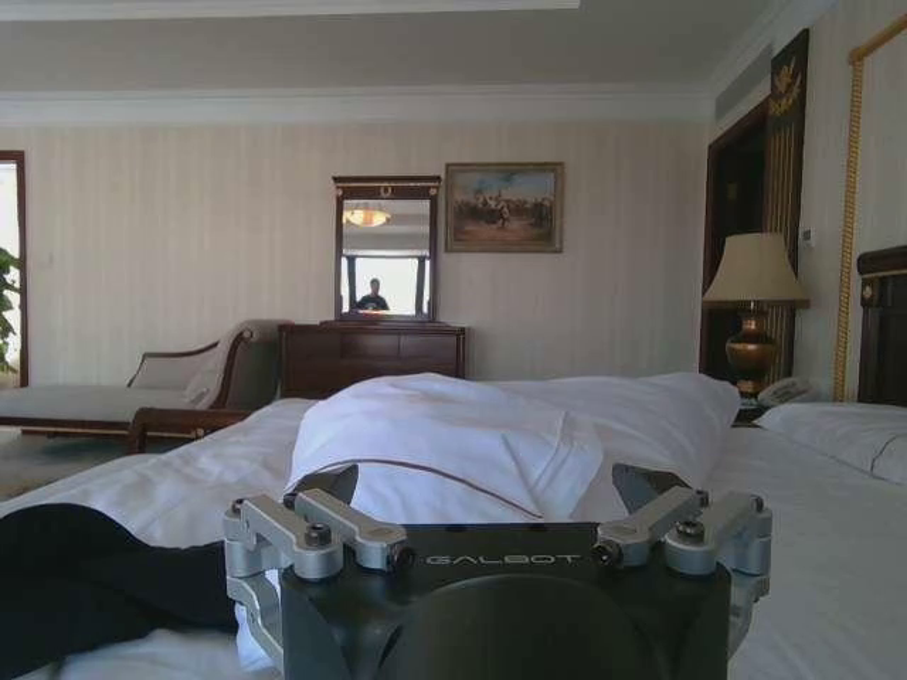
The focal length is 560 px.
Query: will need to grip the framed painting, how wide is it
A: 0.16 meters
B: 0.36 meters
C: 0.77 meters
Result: C
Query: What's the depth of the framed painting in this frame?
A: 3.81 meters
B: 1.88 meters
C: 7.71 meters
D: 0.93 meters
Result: A
